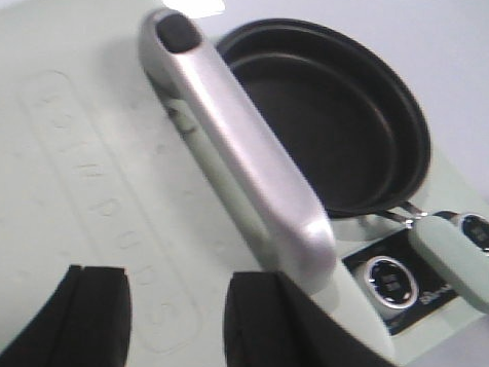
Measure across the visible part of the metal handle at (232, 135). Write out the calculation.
Real span ≈ 14.4 cm
Opposite edges: (150, 14), (329, 277)
Apparent span = √((329 − 150)² + (277 − 14)²) = 318 px
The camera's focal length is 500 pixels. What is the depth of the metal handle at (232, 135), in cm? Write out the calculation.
Distance = focal length × real span / apparent span = 500 × 14.4 / 318 = 22.6 cm
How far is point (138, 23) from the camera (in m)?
0.278
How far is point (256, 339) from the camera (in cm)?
9.1
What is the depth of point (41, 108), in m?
0.254
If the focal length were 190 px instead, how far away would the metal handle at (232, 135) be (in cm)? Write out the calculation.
Distance = focal length × real span / apparent span = 190 × 14.4 / 318 = 8.6 cm
